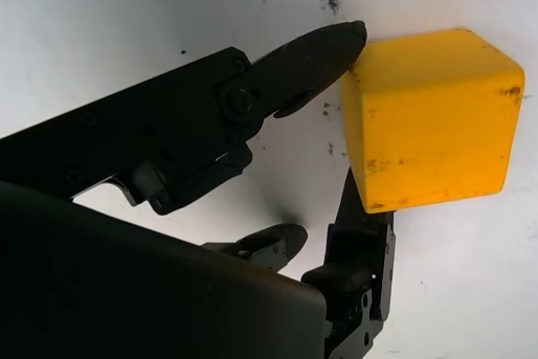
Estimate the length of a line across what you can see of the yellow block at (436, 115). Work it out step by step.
Actual size ≈ 6.3 cm
Opposite edges: (424, 34), (449, 200)
Apparent size = √((449 - 424)² + (200 - 34)²) = 168 px
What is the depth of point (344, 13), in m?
0.153
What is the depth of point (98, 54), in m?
0.165
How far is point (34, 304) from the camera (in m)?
0.049
